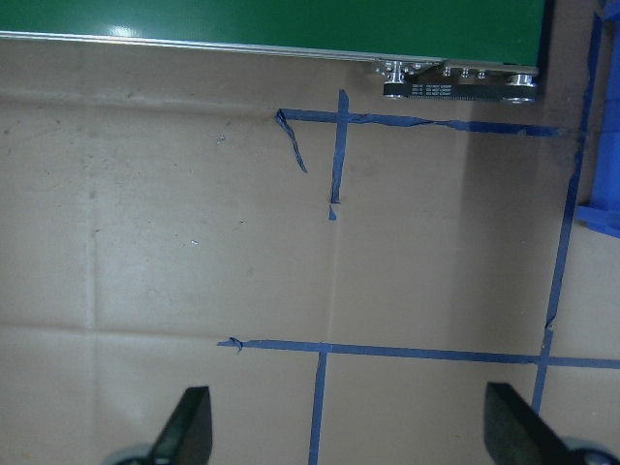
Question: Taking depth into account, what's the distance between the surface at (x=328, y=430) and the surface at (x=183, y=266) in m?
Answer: 0.241 m

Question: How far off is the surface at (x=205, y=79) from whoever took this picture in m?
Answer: 0.437 m

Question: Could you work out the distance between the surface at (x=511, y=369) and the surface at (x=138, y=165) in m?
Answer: 0.449 m

